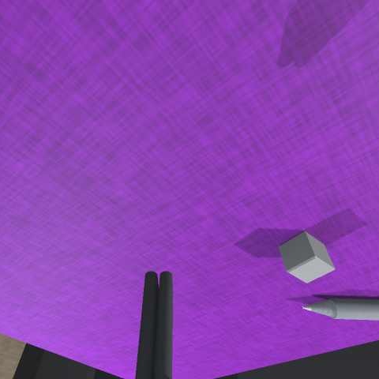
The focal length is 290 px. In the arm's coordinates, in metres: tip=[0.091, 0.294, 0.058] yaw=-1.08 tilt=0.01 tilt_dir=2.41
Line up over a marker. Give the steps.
Marker: pixel (359, 308)
Going straight down, the gripper lands at: (165, 185)
Gap right in the image ~ 0.170 m
Gap up in the image ~ -0.135 m
Image right, in the arm's axes = (cos(yaw), sin(yaw)) = (cos(-1.08), sin(-1.08)) = (0.471, -0.882)
Image up, in the arm's axes = (-sin(yaw), cos(yaw)) = (0.882, 0.471)
Move = gap right * image right + gap up * image up = 0.170 * (0.471, -0.882) + (-0.135) * (0.882, 0.471) = (-0.039, -0.214) m
New position = tip + move = (0.091, 0.294) + (-0.039, -0.214) = (0.052, 0.080) m
Distance to move = sqrt((-0.039)**2 + (-0.214)**2) = 0.218 m
Already lined up (within 0.02 m)? 0.218 >= 0.02, so no
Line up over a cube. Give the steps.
Cube: pixel (306, 257)
Going straight down, the gripper lands at: (165, 185)
Gap right in the image ~ 0.096 m
Gap up in the image ~ -0.048 m
Image right, in the arm's axes = (cos(yaw), sin(yaw)) = (cos(-1.08), sin(-1.08)) = (0.471, -0.882)
Image up, in the arm's axes = (-sin(yaw), cos(yaw)) = (0.882, 0.471)
Move = gap right * image right + gap up * image up = 0.096 * (0.471, -0.882) + (-0.048) * (0.882, 0.471) = (0.003, -0.107) m
New position = tip + move = (0.091, 0.294) + (0.003, -0.107) = (0.094, 0.187) m
Distance to move = sqrt(0.003**2 + (-0.107)**2) = 0.107 m
Already lined up (within 0.02 m)? 0.107 >= 0.02, so no
